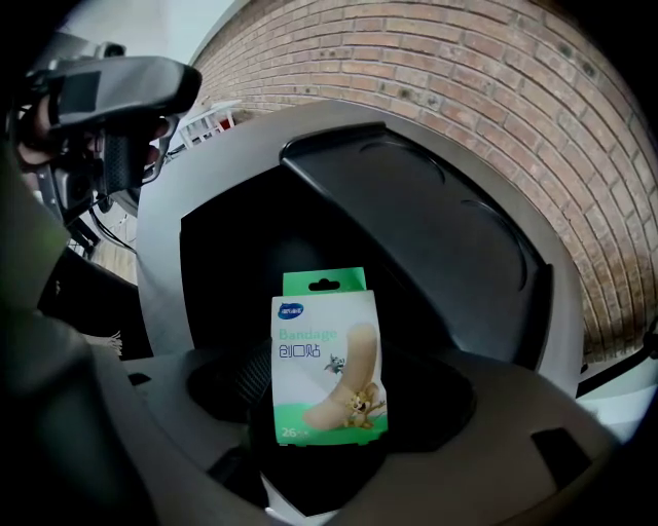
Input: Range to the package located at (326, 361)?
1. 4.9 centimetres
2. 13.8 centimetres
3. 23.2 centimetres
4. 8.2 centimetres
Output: 4
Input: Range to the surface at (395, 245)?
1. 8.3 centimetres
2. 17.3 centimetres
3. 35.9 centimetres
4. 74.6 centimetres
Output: 1
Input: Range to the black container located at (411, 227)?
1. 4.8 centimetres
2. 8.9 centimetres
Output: 2
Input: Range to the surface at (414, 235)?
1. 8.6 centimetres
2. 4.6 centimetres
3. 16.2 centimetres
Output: 1
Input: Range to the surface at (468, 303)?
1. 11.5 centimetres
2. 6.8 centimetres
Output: 2
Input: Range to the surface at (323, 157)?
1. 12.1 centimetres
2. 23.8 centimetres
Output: 1
